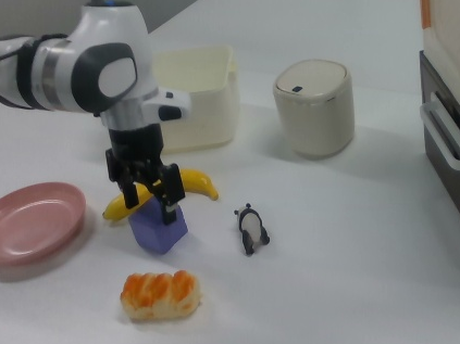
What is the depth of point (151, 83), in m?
0.956
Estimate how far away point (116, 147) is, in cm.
97.3
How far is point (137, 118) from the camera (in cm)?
94.6
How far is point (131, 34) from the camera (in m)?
0.903
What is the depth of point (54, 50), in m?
0.840
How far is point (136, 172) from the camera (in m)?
1.000
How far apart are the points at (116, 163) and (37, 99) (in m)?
0.228
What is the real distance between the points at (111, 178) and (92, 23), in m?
0.300
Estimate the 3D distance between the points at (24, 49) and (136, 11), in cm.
15.3
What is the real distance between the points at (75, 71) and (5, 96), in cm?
12.0
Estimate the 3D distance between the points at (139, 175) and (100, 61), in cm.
22.7
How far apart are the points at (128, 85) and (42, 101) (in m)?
0.109
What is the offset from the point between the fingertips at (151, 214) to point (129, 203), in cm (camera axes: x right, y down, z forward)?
-4.0, -1.5, 1.6
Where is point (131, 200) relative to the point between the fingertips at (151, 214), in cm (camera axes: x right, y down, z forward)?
-3.8, -2.1, 1.7
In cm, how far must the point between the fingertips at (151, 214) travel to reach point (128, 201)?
4.7
